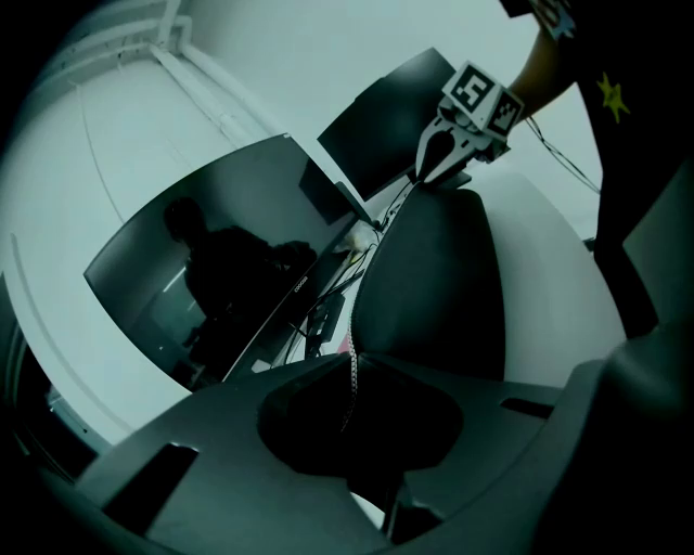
(1) Which lies at a shorter distance from the camera: the spot at (364, 134) or the large curved monitor at (216, 283)?
Solution: The large curved monitor at (216, 283).
(2) Which lies at a shorter distance from the camera: the spot at (210, 205) or the spot at (370, 204)?
Solution: The spot at (210, 205).
(3) Which lies at a shorter distance from the camera: the spot at (301, 211) or the spot at (338, 192)?
Solution: The spot at (301, 211).
(4) Report the depth value at the spot at (339, 236). Measure in cm. No need to be exact. Spell it out.
Solution: Forty-six centimetres.
(5) From where this photo was taken, how far away is the spot at (325, 220), in cm? No need to be exact. Spell it out.
Solution: Forty-four centimetres.
(6) dist the large curved monitor at (216, 283) to the spot at (210, 205), in cm? No need to be exact. Spell it out.
Solution: Sixteen centimetres.
